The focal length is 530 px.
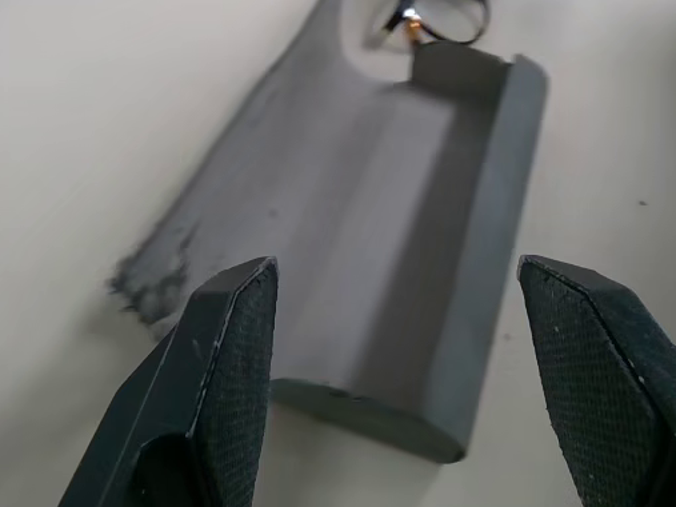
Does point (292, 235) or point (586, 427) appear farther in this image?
point (292, 235)

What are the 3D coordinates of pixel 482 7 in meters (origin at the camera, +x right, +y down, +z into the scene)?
(0.072, -0.124, 0.257)

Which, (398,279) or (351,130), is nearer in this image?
(398,279)

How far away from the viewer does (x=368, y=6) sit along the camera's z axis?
0.256 m

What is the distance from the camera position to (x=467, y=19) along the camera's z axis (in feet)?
0.825

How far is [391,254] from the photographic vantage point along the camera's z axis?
0.578 ft

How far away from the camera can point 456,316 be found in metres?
0.136

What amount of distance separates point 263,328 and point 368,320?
0.234ft

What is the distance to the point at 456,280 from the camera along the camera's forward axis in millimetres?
141

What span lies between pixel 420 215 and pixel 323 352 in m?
0.061

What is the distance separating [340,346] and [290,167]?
7.4 cm

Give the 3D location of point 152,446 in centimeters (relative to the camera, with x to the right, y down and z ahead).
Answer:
(-2.1, 2.2, 6.0)

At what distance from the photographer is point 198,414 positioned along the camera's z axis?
0.205 ft

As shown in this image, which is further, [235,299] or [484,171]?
[484,171]

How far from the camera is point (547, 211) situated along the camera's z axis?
186mm

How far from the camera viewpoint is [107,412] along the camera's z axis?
0.065 metres

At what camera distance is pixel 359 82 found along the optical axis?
0.736 ft

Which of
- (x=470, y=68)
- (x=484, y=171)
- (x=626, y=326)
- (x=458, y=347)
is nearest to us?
(x=626, y=326)

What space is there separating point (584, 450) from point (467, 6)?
0.238m

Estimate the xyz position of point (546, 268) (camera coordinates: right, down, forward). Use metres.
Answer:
(0.037, 0.003, 0.094)

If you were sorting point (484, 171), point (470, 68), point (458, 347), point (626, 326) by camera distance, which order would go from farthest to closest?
point (470, 68), point (484, 171), point (458, 347), point (626, 326)

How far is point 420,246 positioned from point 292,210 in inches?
1.82
